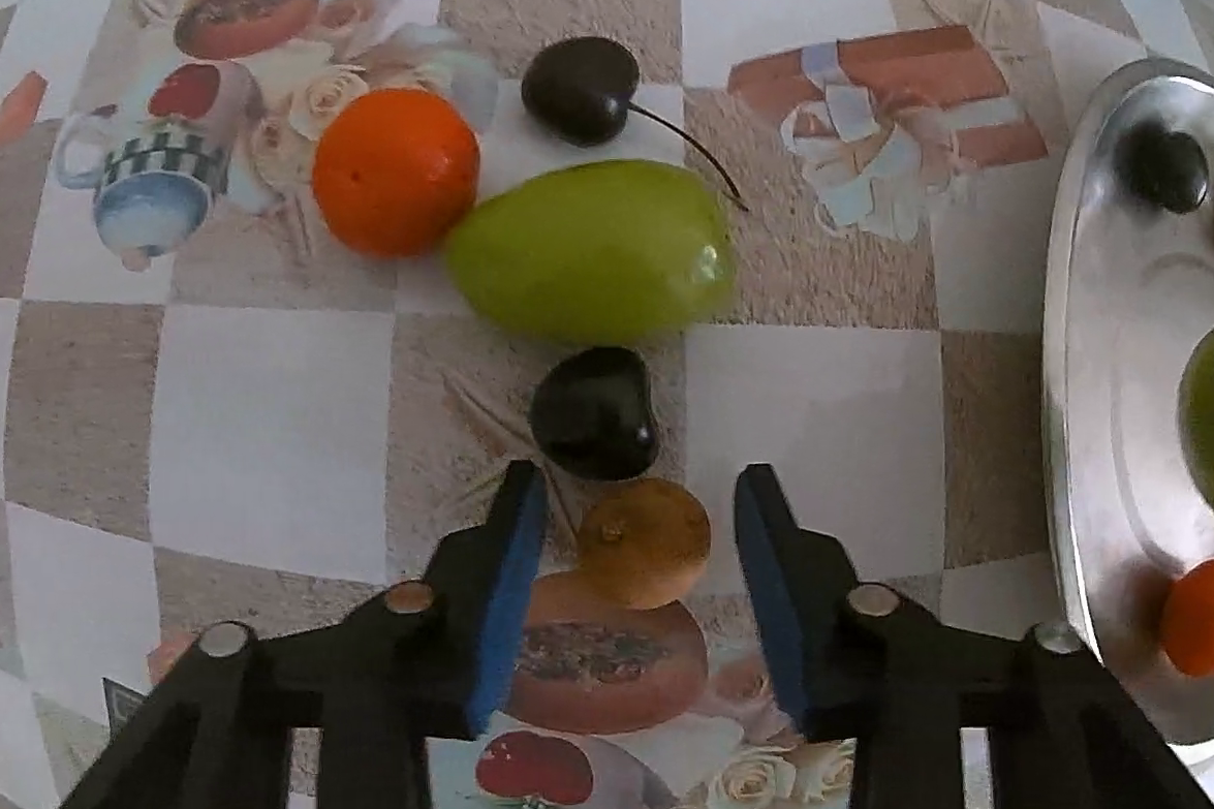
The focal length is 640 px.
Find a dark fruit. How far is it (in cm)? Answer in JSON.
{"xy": [590, 406], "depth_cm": 11.9}
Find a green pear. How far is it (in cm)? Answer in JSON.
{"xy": [601, 252], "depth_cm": 11.3}
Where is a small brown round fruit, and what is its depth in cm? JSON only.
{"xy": [642, 541], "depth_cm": 11.1}
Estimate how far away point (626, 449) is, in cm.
11.9
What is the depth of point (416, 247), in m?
0.13
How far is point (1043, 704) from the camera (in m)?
0.05
